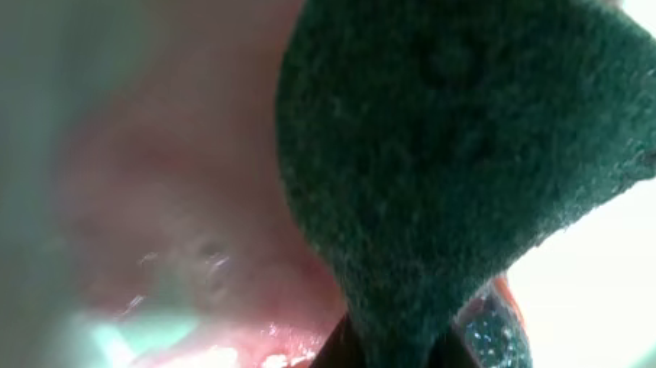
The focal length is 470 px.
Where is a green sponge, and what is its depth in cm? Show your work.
Pixel: (485, 102)
Edges: (293, 215), (596, 0)
Size in pixels = √((596 − 293)² + (215 − 0)²) = 372 px
Real size ≈ 6.4 cm
Distance from the camera = focal length × real size ÷ size in pixels = 470 × 6.4 ÷ 372 = 8.1 cm
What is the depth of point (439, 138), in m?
0.081
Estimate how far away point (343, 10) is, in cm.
7.7
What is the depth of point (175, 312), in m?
0.098
